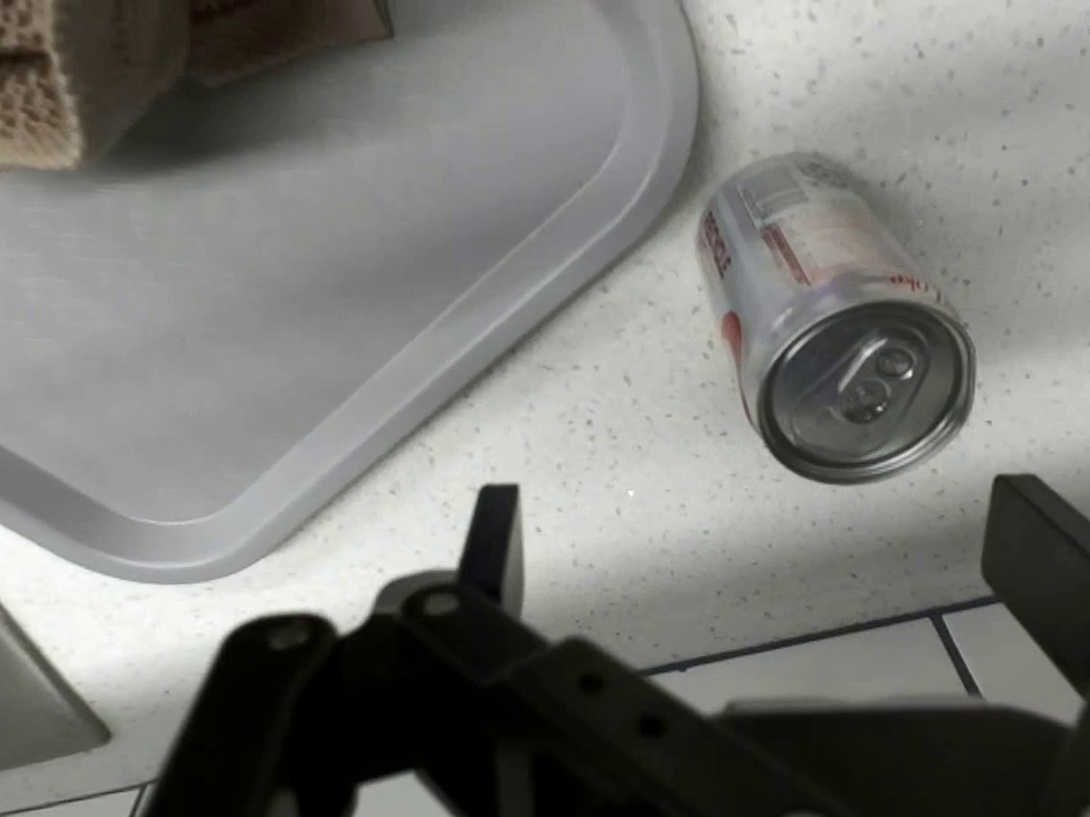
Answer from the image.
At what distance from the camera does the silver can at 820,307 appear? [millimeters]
201 mm.
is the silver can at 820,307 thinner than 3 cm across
No.
